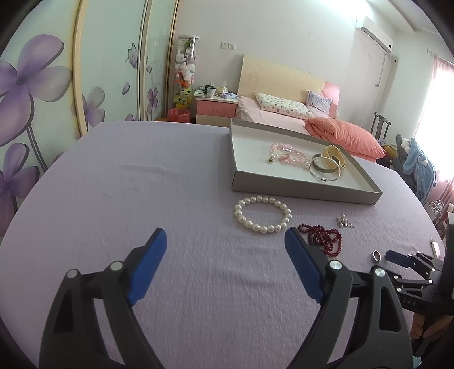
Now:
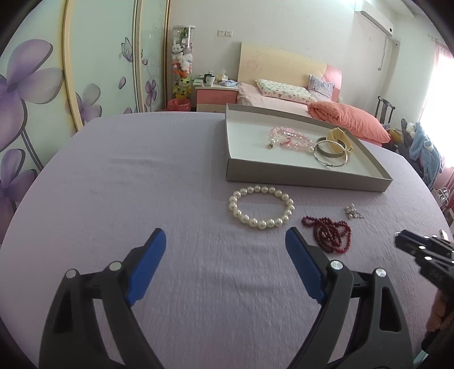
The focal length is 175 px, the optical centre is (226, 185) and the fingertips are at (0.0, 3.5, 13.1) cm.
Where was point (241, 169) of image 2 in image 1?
[245, 181]
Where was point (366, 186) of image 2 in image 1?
[357, 198]
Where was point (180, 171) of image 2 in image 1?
[190, 180]
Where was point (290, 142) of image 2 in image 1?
[289, 158]
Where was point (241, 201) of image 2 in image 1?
[245, 209]
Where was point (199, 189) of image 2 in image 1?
[207, 197]
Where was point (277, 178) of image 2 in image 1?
[276, 189]
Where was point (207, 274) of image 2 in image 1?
[216, 272]
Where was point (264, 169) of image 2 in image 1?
[265, 182]
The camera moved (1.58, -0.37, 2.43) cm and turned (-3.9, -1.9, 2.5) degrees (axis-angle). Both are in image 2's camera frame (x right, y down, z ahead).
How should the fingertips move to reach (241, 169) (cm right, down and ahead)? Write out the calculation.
In image 1: (245, 181)
Lens distortion: small
Without the rotation = (245, 181) rotated by (3.9, 1.9, -2.5) degrees = (251, 168)
Parallax in x = 251 - 241 = 10 px
Pixels from centre = 251 - 226 = 25 px
Depth = (focal length * move right - pixels from centre * move ahead) / parallax = (175 * 1.58 - 25 * 2.43) / 10 = (276.5 - 60.75) / 10 = 215.75 / 10 = 21.6 cm
Right of the camera = (x - centre x) * depth / focal length = (241 - 226) * 21.6 / 175 = 1.9 cm
Down from the camera = (y - centre y) * depth / focal length = (169 - 185) * 21.6 / 175 = -2.0 cm
Offset = (right, down, depth) - fingertips = (1.9, -2.0, 21.6) - (0.0, 3.5, 13.1) = (1.9, -5.5, 8.5) cm
Between the fingers? no
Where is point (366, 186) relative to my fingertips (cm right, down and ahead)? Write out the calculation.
In image 1: (357, 198)
Lens distortion: too large to triangulate
Depth by eye ≈ 22.9 cm
Right of the camera ≈ 24.1 cm
Down from the camera ≈ 0.1 cm
Offset = (right, down, depth) - fingertips = (24.1, 0.1, 22.9) - (0.0, 3.5, 13.1) = (24.1, -3.4, 9.8) cm
Between the fingers? no
